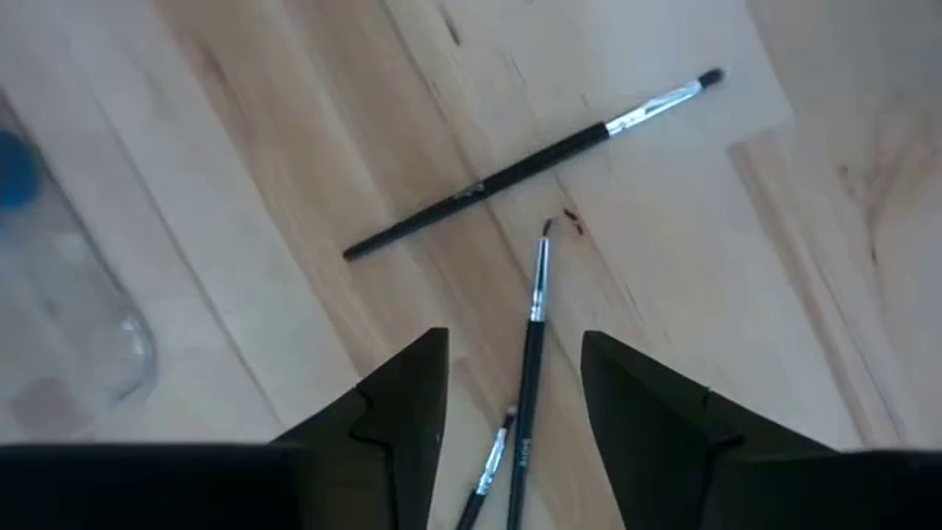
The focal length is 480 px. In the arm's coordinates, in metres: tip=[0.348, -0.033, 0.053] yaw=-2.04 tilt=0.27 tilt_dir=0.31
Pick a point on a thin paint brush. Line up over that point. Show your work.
Thin paint brush: pixel (590, 137)
Going straight down, the gripper lands at: (535, 290)
Offset right in the image ≈ 0.017 m
Offset up in the image ≈ 0.051 m
Image right, in the arm's axes = (cos(yaw), sin(yaw)) = (cos(-2.04), sin(-2.04)) = (-0.452, -0.892)
Image up, in the arm's axes = (-sin(yaw), cos(yaw)) = (0.892, -0.452)
Move = offset right × image right + offset up × image up = 0.017 × (-0.452, -0.892) + 0.051 × (0.892, -0.452) = (0.038, -0.038) m
New position = tip + move = (0.348, -0.033) + (0.038, -0.038) = (0.386, -0.071) m
Distance to move = √(0.038² + (-0.038)²) = 0.054 m
Already lined up (within 0.02 m)? 0.054 ≥ 0.02, so no
